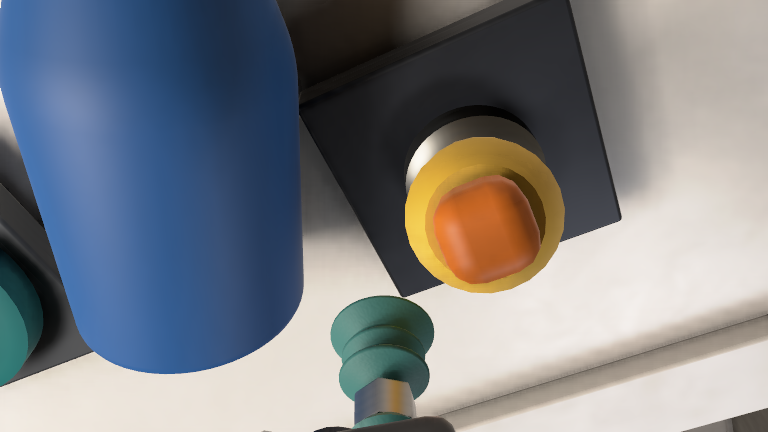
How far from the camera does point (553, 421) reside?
310mm

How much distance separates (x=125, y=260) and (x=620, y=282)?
22.7 cm

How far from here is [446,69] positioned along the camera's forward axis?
19.1 cm

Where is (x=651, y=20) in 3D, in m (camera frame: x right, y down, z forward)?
(0.101, -0.073, 0.207)

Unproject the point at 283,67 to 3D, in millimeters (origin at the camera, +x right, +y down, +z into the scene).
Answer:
(-29, -43, 160)

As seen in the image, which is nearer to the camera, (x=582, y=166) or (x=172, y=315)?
(x=172, y=315)

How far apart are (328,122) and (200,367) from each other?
0.10 metres

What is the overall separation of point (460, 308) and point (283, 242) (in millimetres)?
128

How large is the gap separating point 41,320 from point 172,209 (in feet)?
0.48

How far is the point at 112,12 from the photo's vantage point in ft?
0.42

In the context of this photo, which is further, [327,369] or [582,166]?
[327,369]

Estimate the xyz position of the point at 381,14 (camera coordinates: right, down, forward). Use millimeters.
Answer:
(-1, -74, 202)

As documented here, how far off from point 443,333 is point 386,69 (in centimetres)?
15.4

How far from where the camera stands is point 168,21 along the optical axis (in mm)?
132

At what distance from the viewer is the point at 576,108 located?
0.20 meters

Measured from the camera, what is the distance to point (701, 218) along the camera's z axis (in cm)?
25.7

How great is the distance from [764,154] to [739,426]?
1990 millimetres

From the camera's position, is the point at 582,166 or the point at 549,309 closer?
the point at 582,166

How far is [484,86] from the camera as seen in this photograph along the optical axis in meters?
0.20

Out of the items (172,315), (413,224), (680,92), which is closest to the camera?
(413,224)

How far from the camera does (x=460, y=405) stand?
323 mm

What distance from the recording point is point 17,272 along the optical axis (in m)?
0.23

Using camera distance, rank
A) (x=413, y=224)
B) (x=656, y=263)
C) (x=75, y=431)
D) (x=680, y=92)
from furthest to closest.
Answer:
(x=75, y=431), (x=656, y=263), (x=680, y=92), (x=413, y=224)
